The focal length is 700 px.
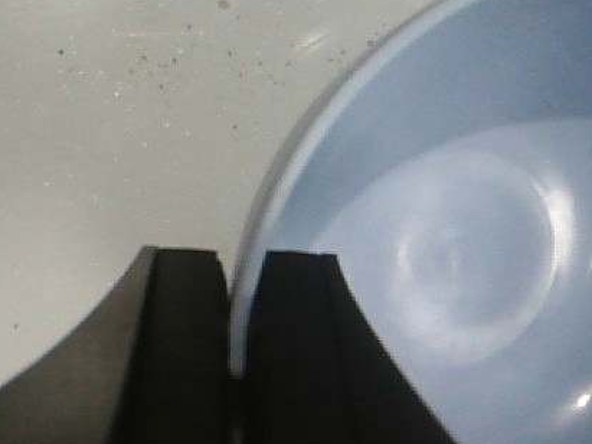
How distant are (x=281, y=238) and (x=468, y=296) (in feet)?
0.169

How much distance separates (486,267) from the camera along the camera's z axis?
0.575 feet

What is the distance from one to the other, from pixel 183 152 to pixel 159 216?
0.058 ft

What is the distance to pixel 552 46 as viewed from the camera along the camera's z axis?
14.1 cm

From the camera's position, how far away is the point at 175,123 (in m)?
0.172

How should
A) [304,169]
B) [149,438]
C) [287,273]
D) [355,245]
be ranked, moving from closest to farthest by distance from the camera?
[149,438] < [287,273] < [304,169] < [355,245]

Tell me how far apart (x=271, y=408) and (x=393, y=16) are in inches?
4.63

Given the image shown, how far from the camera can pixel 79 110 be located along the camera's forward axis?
0.554 feet

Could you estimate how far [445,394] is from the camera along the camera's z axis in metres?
0.177

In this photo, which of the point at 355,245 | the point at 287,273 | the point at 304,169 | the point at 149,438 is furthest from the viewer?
the point at 355,245

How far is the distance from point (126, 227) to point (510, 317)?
96 mm

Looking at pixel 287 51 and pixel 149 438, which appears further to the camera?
pixel 287 51

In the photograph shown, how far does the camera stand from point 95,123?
170mm

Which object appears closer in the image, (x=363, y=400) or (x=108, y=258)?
(x=363, y=400)

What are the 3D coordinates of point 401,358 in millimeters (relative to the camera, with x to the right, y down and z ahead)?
(24, 32, 174)

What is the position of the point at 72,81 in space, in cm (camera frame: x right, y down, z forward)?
(-5.5, -3.4, 16.7)

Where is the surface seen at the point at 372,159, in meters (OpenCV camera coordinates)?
(0.017, -0.014, 0.157)

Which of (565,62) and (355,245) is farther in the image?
(355,245)

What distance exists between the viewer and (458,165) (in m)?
0.167

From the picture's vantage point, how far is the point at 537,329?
179 millimetres

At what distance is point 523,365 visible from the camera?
17.9 cm

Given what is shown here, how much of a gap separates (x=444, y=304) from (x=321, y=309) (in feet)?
0.266
